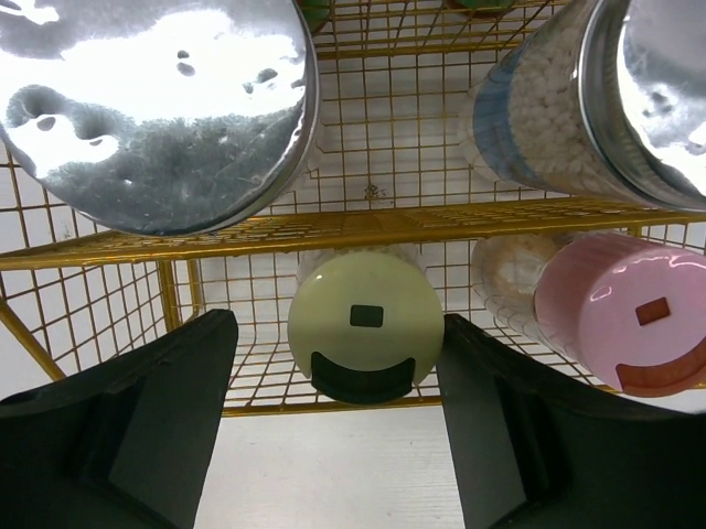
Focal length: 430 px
**Question:** Left or right of the gripper: the silver-lidded jar at 162,115?
**Answer:** left

**Question:** Depth estimate for the silver-lidded jar at 162,115, please. I need it in metres.
**Answer:** 0.075

